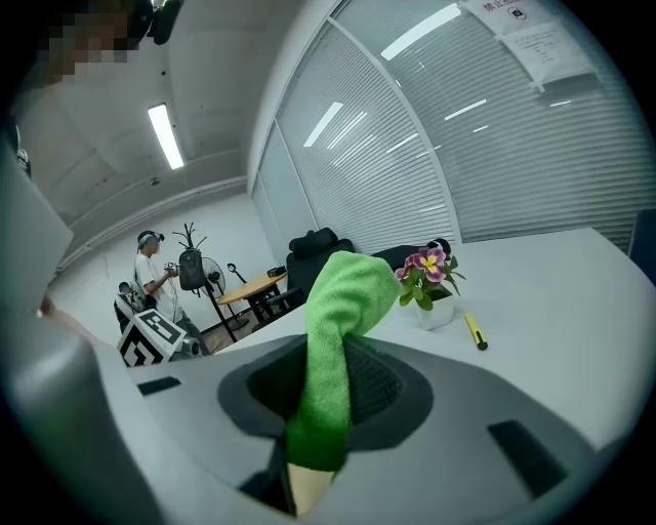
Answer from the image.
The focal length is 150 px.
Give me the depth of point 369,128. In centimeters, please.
66 centimeters
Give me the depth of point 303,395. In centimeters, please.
9 centimeters
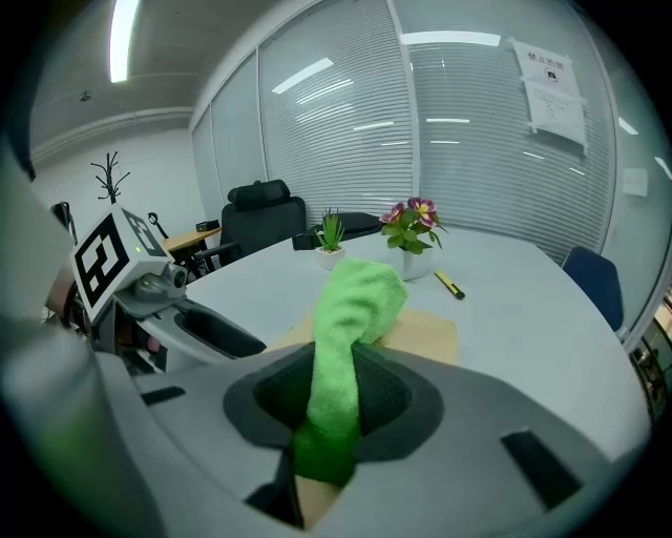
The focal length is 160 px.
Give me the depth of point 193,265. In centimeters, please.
101 centimeters
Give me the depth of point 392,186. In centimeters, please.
70 centimeters
